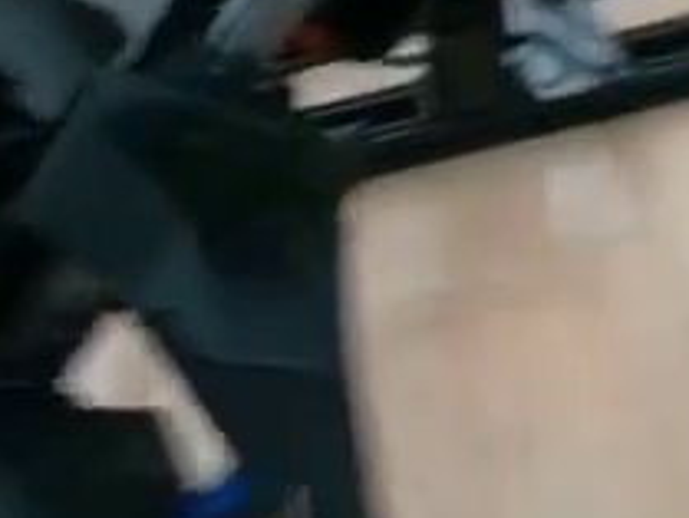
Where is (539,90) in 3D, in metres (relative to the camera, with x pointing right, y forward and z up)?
(0.107, 0.580, 0.091)

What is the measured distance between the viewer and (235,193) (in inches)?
7.12

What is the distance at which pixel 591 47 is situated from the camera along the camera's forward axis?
580mm

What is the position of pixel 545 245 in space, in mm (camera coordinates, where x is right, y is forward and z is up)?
(94, 487, 6)

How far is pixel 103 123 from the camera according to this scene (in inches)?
6.47

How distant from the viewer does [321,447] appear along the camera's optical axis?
16.2 centimetres

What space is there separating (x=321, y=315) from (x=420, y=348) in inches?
10.82

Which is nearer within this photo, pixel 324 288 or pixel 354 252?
pixel 324 288

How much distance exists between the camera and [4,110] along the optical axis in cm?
19.1

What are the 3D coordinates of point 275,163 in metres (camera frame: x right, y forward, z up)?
(-0.011, 0.184, 0.015)

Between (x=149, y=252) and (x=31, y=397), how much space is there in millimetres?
59

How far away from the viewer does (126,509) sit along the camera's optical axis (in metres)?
0.195

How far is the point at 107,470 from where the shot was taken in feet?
0.664

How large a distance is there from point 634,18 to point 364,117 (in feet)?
0.603

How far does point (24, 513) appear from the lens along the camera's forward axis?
18.0 cm

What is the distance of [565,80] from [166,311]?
45.4cm

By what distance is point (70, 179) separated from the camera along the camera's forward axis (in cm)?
16.7

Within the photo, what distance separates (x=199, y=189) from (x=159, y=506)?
63 millimetres

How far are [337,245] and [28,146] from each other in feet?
0.176
